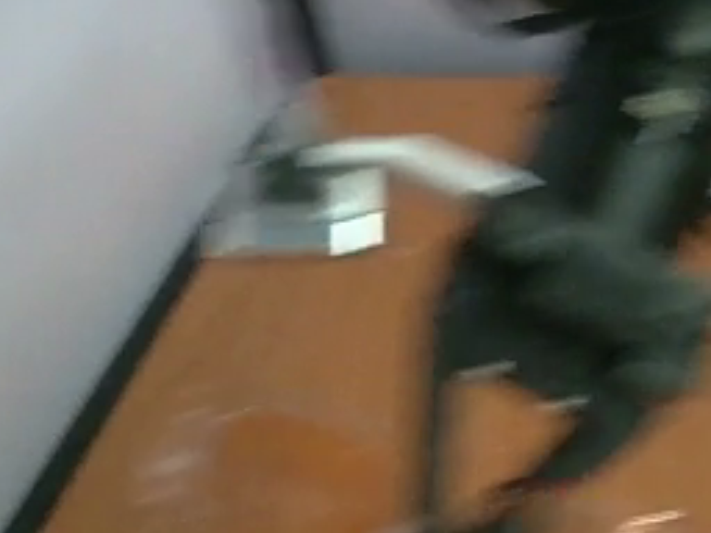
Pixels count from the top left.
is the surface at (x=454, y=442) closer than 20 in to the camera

Yes.

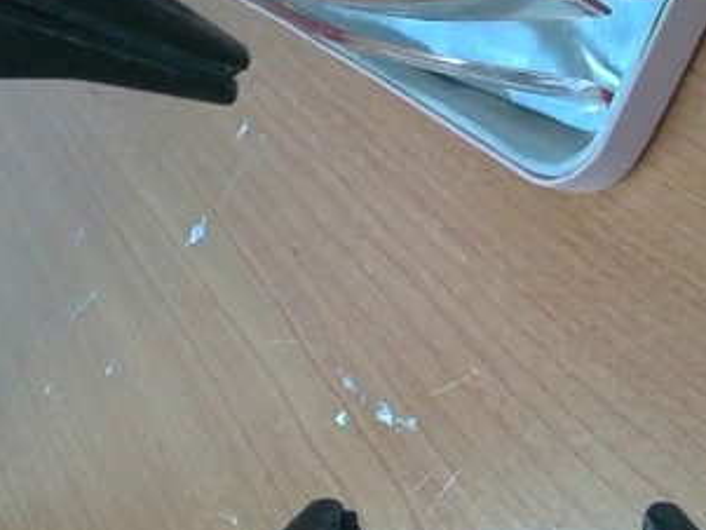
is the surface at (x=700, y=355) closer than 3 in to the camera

No.

